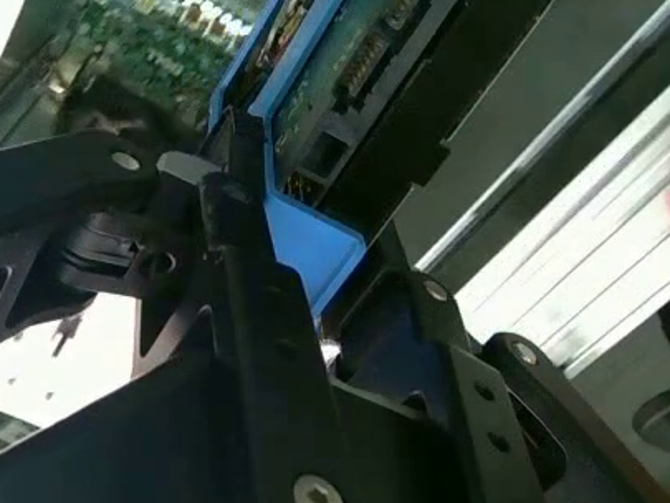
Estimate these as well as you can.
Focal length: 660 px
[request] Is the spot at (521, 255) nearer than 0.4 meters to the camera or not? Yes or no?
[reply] No
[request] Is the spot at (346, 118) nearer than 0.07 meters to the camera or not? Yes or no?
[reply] No
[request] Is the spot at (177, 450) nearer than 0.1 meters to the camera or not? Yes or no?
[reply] Yes
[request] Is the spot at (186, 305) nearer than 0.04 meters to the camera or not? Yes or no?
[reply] No
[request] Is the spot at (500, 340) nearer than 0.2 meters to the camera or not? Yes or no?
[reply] Yes
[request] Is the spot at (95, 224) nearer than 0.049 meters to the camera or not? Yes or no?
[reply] No
